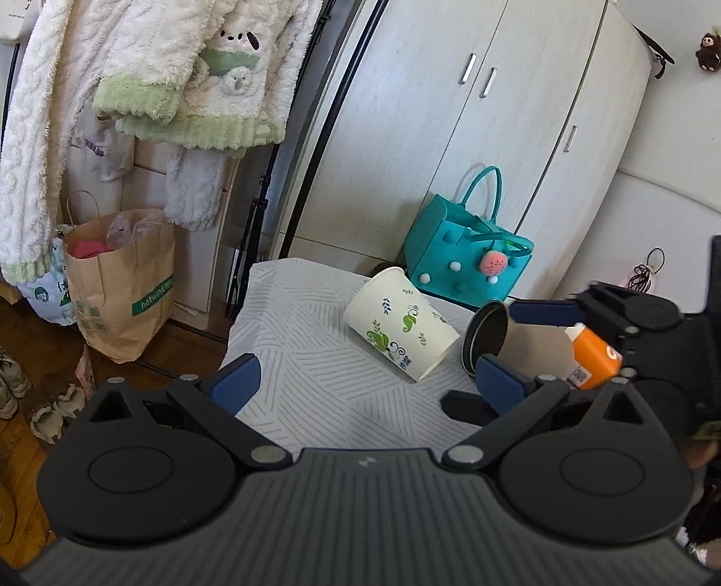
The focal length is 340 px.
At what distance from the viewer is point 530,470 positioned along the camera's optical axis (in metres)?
0.050

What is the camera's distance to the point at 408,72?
71.5 cm

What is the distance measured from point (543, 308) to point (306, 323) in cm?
18.5

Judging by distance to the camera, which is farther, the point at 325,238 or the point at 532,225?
the point at 532,225

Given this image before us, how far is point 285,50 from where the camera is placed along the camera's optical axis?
1.942 feet

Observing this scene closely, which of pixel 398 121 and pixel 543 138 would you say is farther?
pixel 543 138

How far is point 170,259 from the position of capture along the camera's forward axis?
0.802m

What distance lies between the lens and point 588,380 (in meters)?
0.337

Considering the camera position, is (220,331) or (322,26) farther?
(220,331)

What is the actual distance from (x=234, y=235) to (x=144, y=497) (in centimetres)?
110.8

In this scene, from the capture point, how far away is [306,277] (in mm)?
337

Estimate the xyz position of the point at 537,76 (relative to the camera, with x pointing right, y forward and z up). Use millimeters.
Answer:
(503, 752, 592)

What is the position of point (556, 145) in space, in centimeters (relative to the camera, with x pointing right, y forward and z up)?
(60.3, 87.2, 42.1)

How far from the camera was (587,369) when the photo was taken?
1.106ft

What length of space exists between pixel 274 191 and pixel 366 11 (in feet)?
2.118

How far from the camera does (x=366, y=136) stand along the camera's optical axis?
784mm

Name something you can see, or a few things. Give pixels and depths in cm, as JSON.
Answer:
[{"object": "worktop", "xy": [315, 374], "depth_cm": 23.2}, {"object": "cupboard", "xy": [495, 112], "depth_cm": 79.8}, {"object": "hanging fleece garments", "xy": [180, 81], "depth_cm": 29.5}]

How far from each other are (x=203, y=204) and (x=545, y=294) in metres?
1.223
